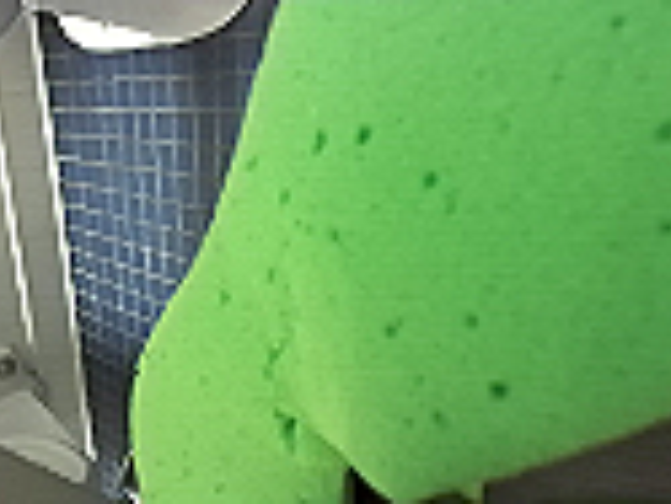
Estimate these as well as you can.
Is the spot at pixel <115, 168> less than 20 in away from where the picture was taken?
No.
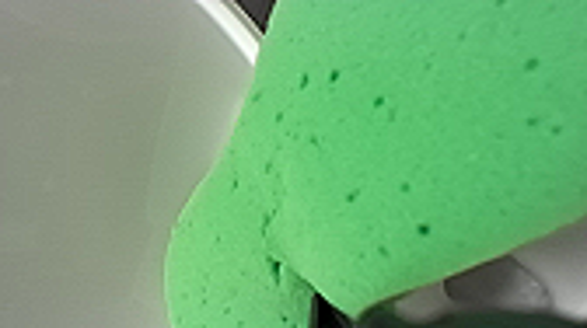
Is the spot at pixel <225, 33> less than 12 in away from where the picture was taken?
Yes.
